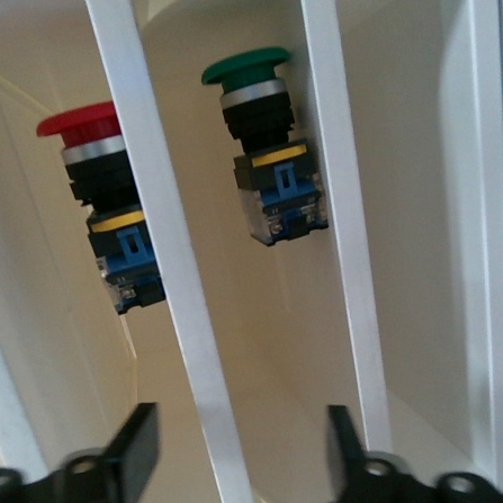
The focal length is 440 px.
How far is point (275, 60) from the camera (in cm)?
17.6
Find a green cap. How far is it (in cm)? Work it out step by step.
Location: (248, 68)
Edge pixels: (201, 82), (289, 56)
Size in the image = √((289 - 201)² + (82 - 56)²) = 92 px
Actual size ≈ 3.7 cm
Depth = focal length × actual size / size in the image = 440 × 3.7 / 92 = 17.7 cm
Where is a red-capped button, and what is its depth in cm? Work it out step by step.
Location: (92, 123)
Edge pixels: (72, 109), (82, 144)
Size in the image = √((82 - 72)² + (144 - 109)²) = 36 px
Actual size ≈ 1.2 cm
Depth = focal length × actual size / size in the image = 440 × 1.2 / 36 = 14.7 cm
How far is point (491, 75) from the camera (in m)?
0.17
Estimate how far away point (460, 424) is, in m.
0.25
